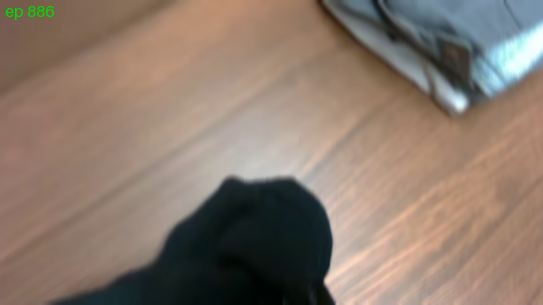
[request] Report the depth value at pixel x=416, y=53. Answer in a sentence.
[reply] Pixel x=416, y=53 has a depth from the camera of 43.6cm.
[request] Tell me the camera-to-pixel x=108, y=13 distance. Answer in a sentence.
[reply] The distance between the lens and pixel x=108, y=13 is 47.0cm.
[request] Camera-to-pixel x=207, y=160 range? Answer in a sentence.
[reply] The camera is separated from pixel x=207, y=160 by 42.8cm.
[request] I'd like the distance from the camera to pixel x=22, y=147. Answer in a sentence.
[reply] Pixel x=22, y=147 appears at a camera distance of 42.2cm.
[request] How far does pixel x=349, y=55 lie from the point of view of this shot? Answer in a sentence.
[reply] From where the picture was taken, pixel x=349, y=55 is about 47.5cm away.
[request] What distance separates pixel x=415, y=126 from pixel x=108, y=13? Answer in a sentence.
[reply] The Euclidean distance from pixel x=415, y=126 to pixel x=108, y=13 measures 40.0cm.
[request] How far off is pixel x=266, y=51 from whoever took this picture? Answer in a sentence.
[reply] The distance from the camera to pixel x=266, y=51 is 47.0cm.
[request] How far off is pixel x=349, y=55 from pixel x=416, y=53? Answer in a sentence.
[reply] The distance of pixel x=416, y=53 from pixel x=349, y=55 is about 8.2cm.
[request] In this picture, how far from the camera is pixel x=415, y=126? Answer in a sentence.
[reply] The distance between the lens and pixel x=415, y=126 is 45.3cm.
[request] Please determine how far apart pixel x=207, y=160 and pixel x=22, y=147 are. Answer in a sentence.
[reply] The distance from pixel x=207, y=160 to pixel x=22, y=147 is 19.7cm.
